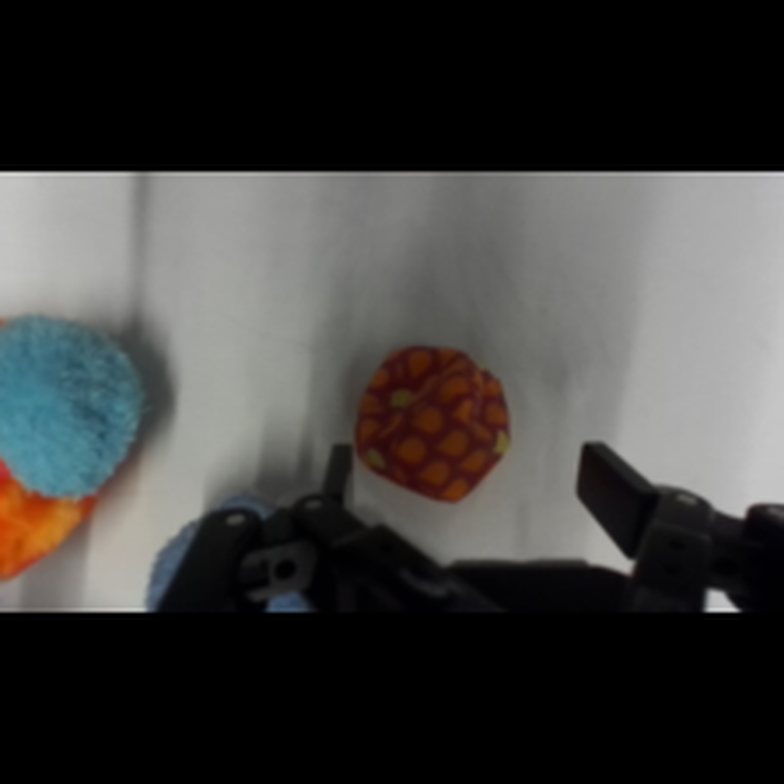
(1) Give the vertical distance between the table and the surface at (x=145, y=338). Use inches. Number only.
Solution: 0.0
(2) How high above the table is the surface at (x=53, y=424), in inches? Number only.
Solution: 2.2
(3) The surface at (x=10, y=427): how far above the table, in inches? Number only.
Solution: 2.4
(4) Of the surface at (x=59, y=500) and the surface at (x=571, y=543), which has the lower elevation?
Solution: surface at (x=571, y=543)
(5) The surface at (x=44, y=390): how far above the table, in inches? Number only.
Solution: 2.2
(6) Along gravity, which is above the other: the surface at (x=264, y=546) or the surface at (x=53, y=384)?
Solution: surface at (x=264, y=546)
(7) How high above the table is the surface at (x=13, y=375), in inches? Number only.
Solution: 2.2
